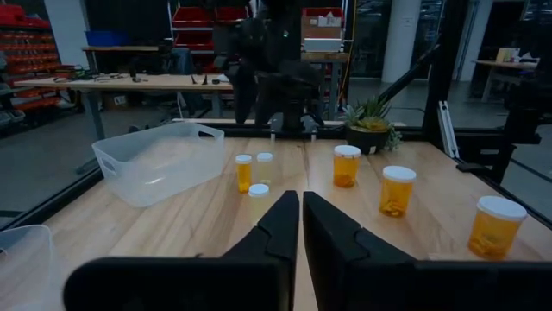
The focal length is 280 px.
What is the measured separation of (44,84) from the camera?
92.84 inches

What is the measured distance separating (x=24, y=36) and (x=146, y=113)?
202.1 centimetres

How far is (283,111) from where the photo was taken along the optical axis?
0.740 metres

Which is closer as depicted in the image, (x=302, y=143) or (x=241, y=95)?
(x=241, y=95)

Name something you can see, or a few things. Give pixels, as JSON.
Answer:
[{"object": "clear plastic bin", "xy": [159, 160]}]

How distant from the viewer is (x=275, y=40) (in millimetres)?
371

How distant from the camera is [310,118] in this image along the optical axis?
2.605 feet

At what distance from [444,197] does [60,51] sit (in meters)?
6.213

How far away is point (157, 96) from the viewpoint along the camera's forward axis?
481.4 cm

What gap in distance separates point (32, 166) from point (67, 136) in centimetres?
98.1

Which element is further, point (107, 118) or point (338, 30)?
point (107, 118)

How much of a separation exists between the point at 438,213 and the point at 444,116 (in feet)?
1.182

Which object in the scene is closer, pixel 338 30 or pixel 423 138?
pixel 423 138

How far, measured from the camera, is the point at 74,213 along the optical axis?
42.6 cm

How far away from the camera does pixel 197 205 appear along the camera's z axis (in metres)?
0.446

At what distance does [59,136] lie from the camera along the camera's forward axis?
3.653 meters

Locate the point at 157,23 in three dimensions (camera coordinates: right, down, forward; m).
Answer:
(-2.126, -2.352, 4.874)

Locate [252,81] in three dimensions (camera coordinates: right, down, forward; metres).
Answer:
(-0.039, -0.113, 0.417)
